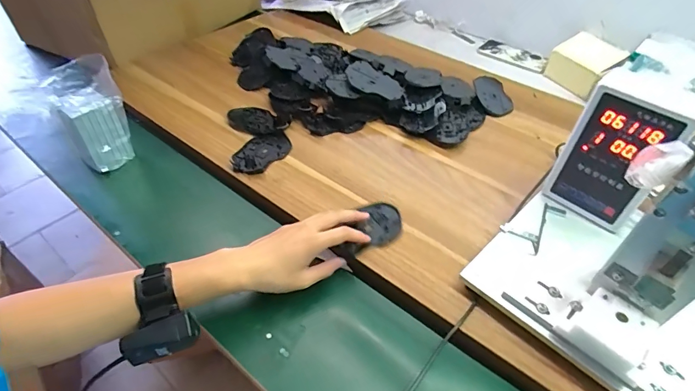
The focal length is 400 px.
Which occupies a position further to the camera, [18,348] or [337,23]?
[337,23]

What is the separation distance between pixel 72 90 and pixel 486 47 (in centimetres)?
92.4

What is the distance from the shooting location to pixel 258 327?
1.567 ft

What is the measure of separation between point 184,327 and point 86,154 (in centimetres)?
39.6

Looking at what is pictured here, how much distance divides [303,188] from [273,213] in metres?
0.060

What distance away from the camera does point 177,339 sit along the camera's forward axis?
1.269 ft

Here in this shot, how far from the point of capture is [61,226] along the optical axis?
4.918 feet

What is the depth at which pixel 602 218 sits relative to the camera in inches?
21.11

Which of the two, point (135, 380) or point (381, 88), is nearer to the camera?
point (381, 88)

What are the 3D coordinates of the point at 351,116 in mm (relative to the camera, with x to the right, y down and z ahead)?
(8, -144, 727)

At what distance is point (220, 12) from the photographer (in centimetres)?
106.3

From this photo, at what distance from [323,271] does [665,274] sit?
34.0 centimetres

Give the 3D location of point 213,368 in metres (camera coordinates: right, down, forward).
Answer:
(-0.367, 0.472, 1.090)

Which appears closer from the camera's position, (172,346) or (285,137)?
(172,346)

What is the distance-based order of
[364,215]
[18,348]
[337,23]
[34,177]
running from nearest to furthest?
1. [18,348]
2. [364,215]
3. [337,23]
4. [34,177]

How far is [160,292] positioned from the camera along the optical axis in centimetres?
41.0

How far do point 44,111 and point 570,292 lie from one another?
0.912m

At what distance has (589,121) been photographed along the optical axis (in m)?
0.493

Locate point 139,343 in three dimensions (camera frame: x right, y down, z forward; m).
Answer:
(-0.202, 0.144, 0.387)

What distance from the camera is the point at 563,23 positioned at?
1.397 meters

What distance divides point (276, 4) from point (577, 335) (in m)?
1.134

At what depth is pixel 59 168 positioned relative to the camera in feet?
2.159

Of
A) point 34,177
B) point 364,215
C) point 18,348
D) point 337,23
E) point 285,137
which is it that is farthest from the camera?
point 34,177
